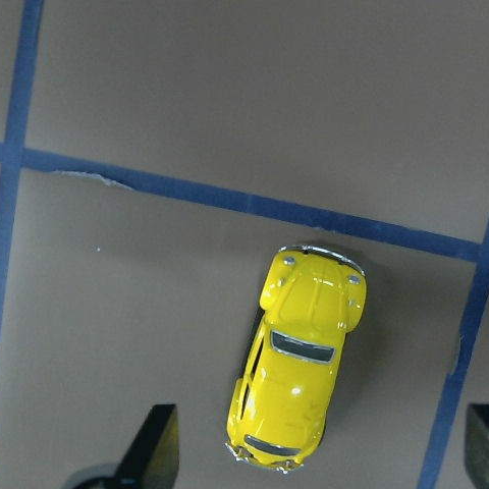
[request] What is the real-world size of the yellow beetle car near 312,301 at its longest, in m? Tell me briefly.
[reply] Lengthwise, the yellow beetle car near 312,301 comes in at around 0.11 meters.
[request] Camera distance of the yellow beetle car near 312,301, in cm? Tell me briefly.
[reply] The z-distance from the camera to the yellow beetle car near 312,301 is 21 centimeters.
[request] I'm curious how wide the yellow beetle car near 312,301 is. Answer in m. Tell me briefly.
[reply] The span of the yellow beetle car near 312,301 from edge to edge is 0.04 meters.
